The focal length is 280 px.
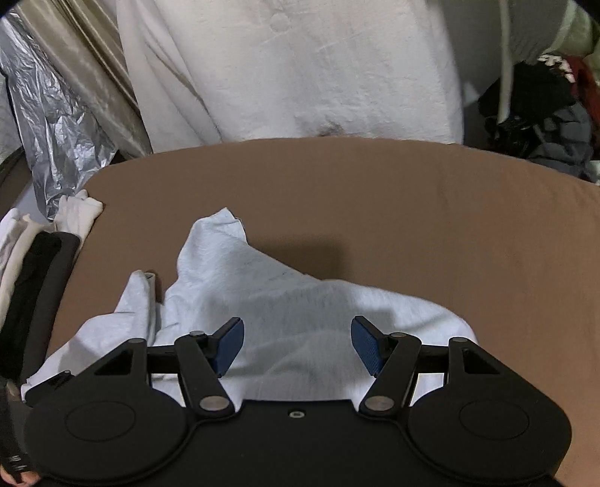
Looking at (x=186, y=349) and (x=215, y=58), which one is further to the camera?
(x=215, y=58)

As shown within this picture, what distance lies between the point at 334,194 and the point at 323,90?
1.064 feet

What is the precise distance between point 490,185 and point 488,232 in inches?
2.34

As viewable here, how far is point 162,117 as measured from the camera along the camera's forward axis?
0.709 metres

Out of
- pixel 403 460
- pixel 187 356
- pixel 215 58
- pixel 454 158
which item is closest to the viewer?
pixel 403 460

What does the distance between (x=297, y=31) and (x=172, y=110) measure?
1.559 feet

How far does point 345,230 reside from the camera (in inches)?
10.10

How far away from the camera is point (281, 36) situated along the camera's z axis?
399 millimetres

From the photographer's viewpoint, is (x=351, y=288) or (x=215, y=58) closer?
(x=351, y=288)

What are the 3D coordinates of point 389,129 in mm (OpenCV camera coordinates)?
(186, -266, 488)

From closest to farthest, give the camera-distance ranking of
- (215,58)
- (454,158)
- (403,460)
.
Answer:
(403,460) < (454,158) < (215,58)

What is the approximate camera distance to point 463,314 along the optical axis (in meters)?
0.179

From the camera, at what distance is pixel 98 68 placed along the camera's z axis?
704 mm

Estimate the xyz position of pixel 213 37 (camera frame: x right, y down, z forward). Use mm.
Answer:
(-167, -459, 411)

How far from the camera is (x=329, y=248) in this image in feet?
0.823

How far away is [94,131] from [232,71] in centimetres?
79.4

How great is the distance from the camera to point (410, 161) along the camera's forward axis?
27.1cm

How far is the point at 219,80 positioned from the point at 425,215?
1.655ft

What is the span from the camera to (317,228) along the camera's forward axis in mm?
268

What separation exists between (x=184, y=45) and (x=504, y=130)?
0.773 metres

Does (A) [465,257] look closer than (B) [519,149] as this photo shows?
Yes

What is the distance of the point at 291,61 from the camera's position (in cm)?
43.6

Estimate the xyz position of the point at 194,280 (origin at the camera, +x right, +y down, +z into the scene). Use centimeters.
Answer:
(-10.1, 1.8, 26.7)
